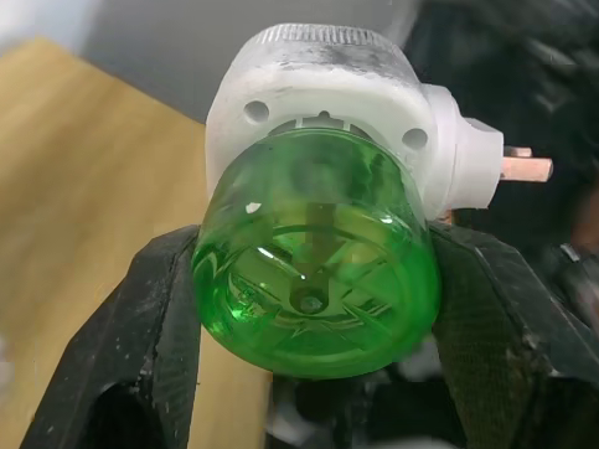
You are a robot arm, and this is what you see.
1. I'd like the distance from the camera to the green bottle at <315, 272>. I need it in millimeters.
83 millimeters.
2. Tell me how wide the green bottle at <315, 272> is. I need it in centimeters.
4.0 centimeters.
